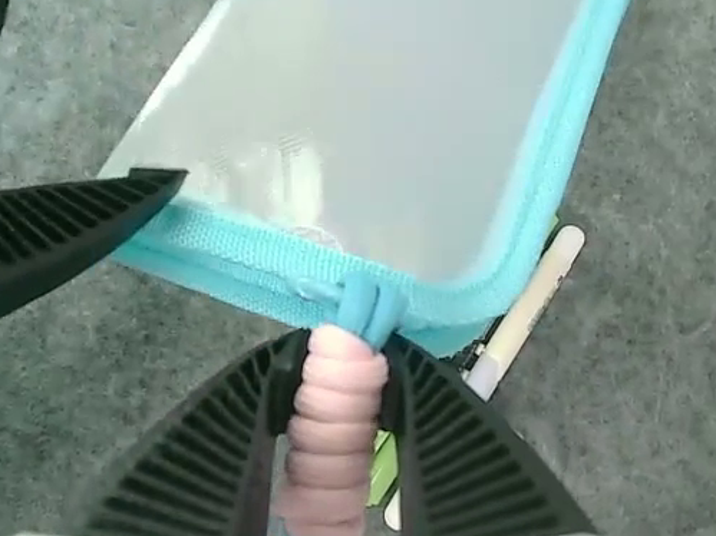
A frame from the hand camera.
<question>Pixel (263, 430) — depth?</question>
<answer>0.104 metres</answer>
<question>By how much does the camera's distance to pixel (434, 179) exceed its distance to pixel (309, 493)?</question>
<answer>0.091 metres</answer>
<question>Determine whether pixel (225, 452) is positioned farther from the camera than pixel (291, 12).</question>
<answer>no</answer>
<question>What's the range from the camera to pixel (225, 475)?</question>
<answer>0.093 metres</answer>
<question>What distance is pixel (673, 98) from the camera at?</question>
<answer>0.274 metres</answer>
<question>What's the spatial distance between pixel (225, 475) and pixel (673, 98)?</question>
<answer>0.260 metres</answer>
